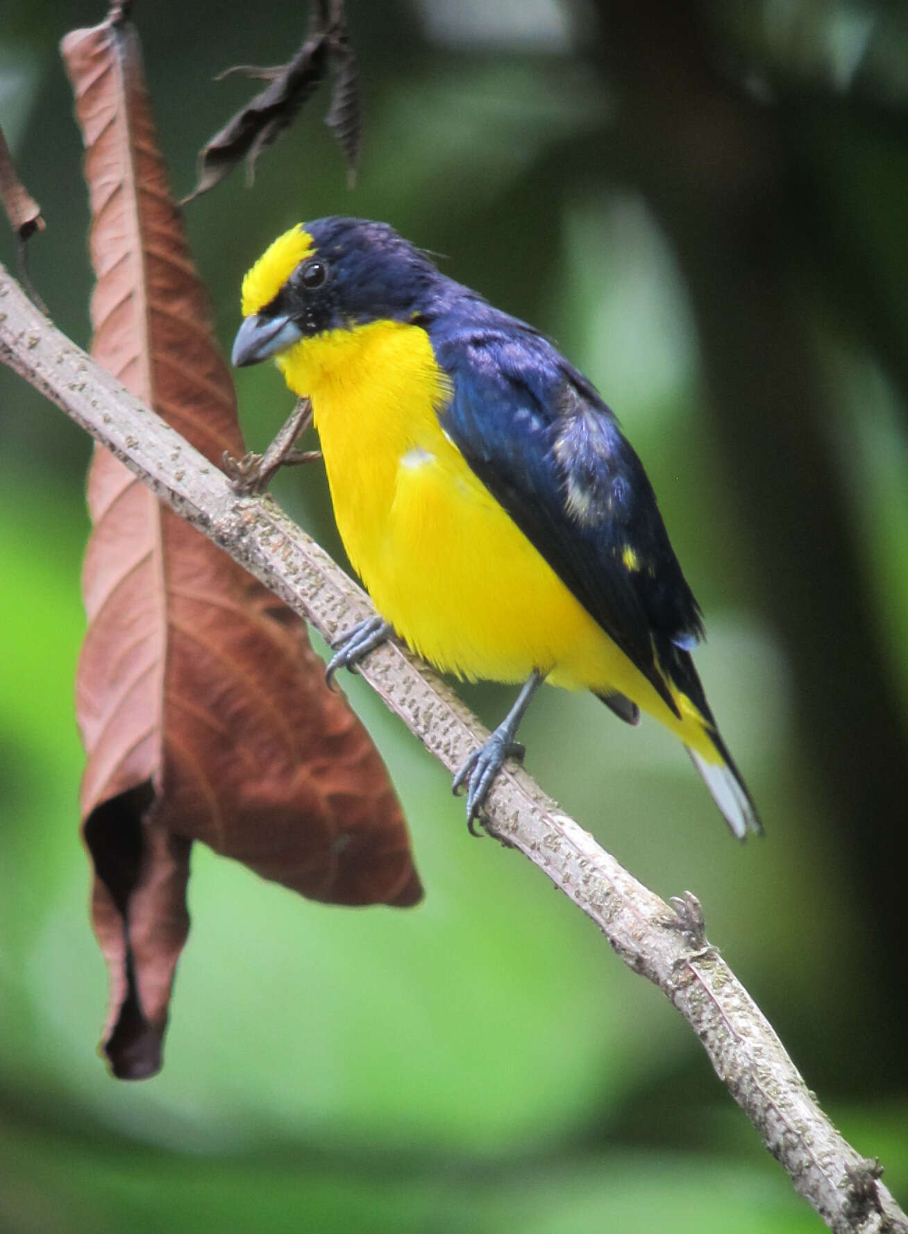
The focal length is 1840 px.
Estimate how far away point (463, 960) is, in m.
0.33
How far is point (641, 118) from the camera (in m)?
0.30
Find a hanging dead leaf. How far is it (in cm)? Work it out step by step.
Pixel: (188, 623)
Opposite edges: (106, 23), (158, 1067)
Span in pixels = √((158 - 106)² + (1067 - 23)²) = 1045 px
Physical span ≈ 13.5 cm
Distance = focal length · physical span / span in pixels = 1840 · 13.5 / 1045 = 23.8 cm
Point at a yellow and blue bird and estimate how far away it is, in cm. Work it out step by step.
Pixel: (480, 494)
Opposite edges: (287, 232), (741, 834)
Span in pixels = √((741 - 287)² + (834 - 232)²) = 754 px
Physical span ≈ 10.2 cm
Distance = focal length · physical span / span in pixels = 1840 · 10.2 / 754 = 24.9 cm
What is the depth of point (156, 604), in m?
0.24
